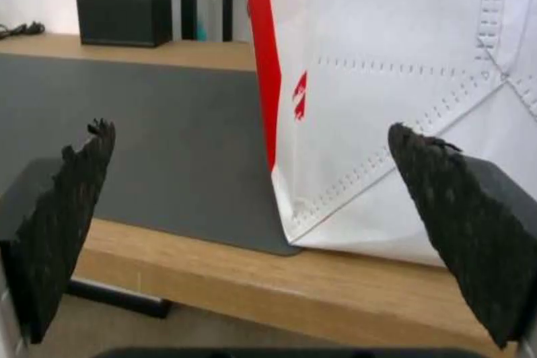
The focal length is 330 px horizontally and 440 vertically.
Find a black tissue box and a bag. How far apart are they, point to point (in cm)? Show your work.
Black tissue box: at (134, 18), depth ~ 78.0 cm
Bag: at (398, 1), depth ~ 19.2 cm
Gap in the image plane ~ 35.1 cm
Depth gap = 78.0 - 19.2 = 58.8 cm
Total distance = sqrt(gap in the image plane**2 + depth gap**2) = sqrt(35.1**2 + 58.8**2) = 68.5 cm
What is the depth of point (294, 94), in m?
0.228
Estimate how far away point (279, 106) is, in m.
0.238
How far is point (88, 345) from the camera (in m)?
1.088
